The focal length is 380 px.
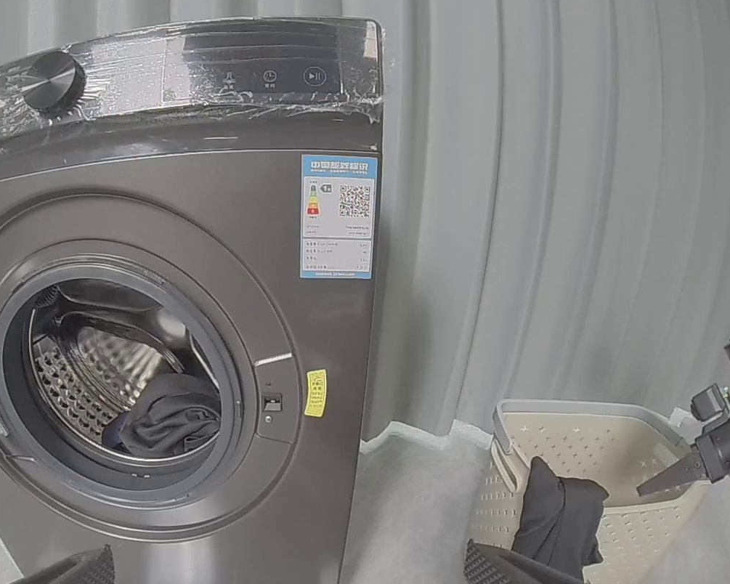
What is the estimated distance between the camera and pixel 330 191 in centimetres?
33.9

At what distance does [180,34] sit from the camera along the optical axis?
28.3cm

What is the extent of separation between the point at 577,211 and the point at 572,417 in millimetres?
625

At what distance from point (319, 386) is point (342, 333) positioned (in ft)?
0.208

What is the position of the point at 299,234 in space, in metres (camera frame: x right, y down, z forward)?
(-0.058, -0.053, 0.344)

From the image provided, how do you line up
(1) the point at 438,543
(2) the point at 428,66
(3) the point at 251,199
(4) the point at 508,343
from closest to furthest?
(3) the point at 251,199
(1) the point at 438,543
(2) the point at 428,66
(4) the point at 508,343

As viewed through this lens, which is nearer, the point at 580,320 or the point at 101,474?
the point at 101,474

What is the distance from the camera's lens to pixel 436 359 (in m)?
1.092

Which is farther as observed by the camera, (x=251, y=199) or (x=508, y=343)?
(x=508, y=343)

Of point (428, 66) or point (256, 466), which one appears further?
point (428, 66)

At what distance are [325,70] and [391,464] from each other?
0.975 meters

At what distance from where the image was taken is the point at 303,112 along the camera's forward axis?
31.2cm

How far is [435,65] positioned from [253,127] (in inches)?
32.06

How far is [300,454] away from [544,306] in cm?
96.7

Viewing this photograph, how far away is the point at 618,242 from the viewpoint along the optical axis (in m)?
1.121

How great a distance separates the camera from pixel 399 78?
84.0cm

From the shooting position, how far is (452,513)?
829 mm

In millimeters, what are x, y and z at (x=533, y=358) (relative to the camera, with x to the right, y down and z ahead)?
(539, 194, 1165)

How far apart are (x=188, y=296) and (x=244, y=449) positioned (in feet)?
0.626

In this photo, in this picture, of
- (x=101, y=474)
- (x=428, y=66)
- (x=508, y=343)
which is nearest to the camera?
(x=101, y=474)

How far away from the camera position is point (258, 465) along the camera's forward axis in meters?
0.400

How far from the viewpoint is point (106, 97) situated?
0.272 metres

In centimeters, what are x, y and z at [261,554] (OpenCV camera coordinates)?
(-13.3, 36.7, 43.2)
